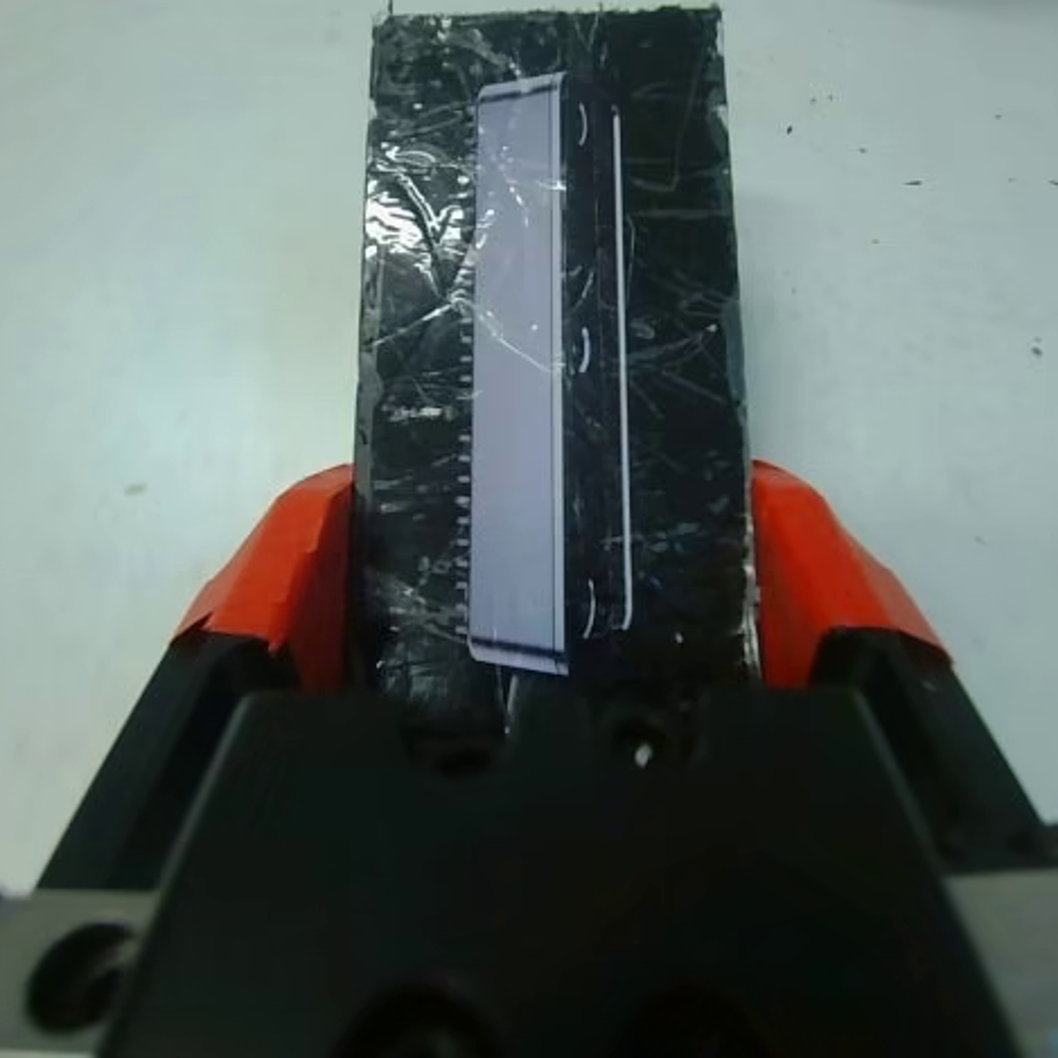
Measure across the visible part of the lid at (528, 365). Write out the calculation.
Real span ≈ 6.0 cm
Endpoints: (359, 371), (740, 358)
Span in the image = √((740 - 359)² + (371 - 358)²) = 381 px
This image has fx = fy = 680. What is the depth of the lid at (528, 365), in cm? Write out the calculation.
Distance from the camera = focal length · real span / span in the image = 680 · 6.0 / 381 = 10.7 cm
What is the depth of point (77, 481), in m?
0.127
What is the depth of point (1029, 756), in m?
0.115
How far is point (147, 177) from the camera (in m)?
0.155
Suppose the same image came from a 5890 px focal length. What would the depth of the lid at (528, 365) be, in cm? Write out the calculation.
Distance from the camera = focal length · real span / span in the image = 5890 · 6.0 / 381 = 92.8 cm
